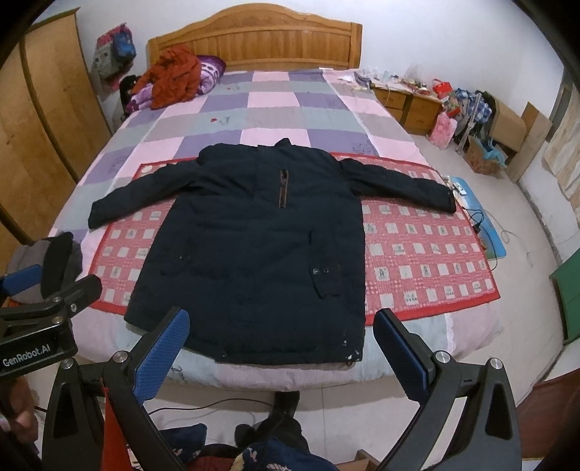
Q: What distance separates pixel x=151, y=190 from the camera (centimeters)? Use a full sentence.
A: The camera is separated from pixel x=151, y=190 by 74.7 cm.
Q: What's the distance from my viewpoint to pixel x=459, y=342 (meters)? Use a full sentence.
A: The estimated depth of pixel x=459, y=342 from the camera is 0.451 m.
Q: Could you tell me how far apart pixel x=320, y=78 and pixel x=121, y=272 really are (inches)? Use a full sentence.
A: The distance from pixel x=320, y=78 to pixel x=121, y=272 is 81.2 in.
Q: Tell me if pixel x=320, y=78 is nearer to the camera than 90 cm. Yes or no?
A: no
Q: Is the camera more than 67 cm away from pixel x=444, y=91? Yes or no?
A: yes
